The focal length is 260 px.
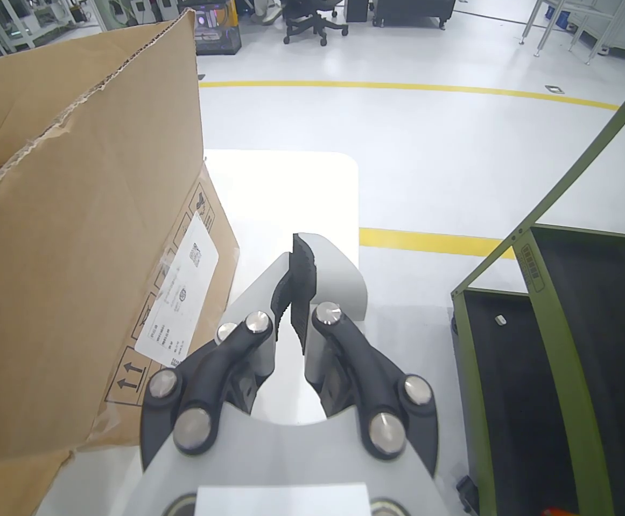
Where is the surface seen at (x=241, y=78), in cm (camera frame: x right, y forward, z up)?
(-59.8, 203.6, 146.0)

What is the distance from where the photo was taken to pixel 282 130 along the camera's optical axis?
1.627 metres

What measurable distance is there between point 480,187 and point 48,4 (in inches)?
240.31

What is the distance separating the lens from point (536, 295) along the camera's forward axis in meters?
0.543

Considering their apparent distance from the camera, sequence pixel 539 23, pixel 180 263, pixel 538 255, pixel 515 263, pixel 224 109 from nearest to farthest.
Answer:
1. pixel 180 263
2. pixel 538 255
3. pixel 515 263
4. pixel 224 109
5. pixel 539 23

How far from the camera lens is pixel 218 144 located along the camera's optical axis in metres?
1.556

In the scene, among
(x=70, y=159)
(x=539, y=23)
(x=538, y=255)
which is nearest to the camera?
(x=70, y=159)

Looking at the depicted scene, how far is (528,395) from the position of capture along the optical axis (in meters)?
0.729

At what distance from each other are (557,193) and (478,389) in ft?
1.763

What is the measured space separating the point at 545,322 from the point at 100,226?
27.50 inches

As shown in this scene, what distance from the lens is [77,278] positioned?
9.5 cm

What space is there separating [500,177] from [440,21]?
2433 mm

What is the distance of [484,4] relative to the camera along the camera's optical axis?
311.9 cm

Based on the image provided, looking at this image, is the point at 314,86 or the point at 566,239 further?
the point at 314,86

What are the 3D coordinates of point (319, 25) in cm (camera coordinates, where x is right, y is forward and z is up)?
(5.9, 242.4, 226.7)

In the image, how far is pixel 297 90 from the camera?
1.910m

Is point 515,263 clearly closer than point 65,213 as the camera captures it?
No

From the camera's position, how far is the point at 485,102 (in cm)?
181.6

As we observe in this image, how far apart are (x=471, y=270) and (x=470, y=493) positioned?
2.417 ft

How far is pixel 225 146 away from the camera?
1.543 metres

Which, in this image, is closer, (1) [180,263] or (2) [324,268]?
(2) [324,268]

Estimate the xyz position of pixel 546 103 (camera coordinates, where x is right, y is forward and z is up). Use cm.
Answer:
(169.3, 183.7, 111.6)

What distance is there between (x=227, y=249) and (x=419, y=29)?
3.543 metres
